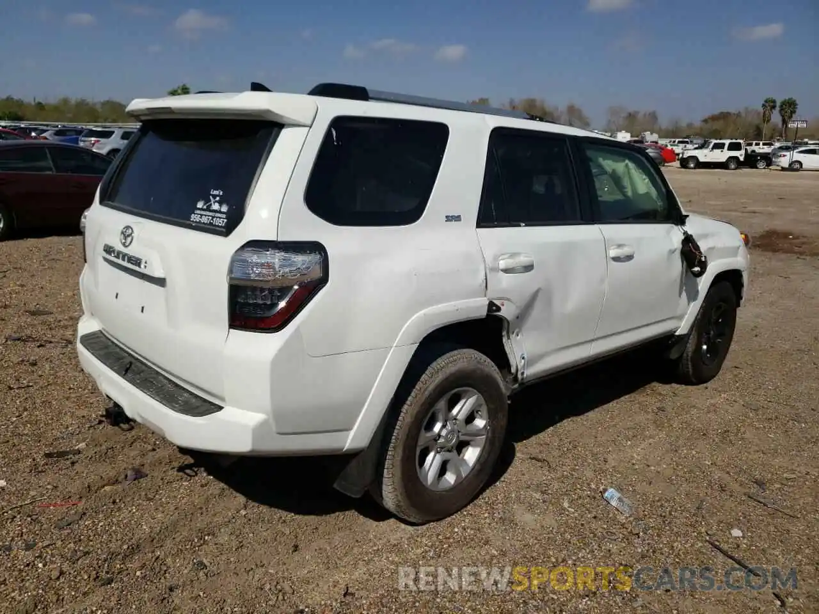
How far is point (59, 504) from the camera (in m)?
3.14
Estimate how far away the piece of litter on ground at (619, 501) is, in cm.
342.8
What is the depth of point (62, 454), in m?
3.61
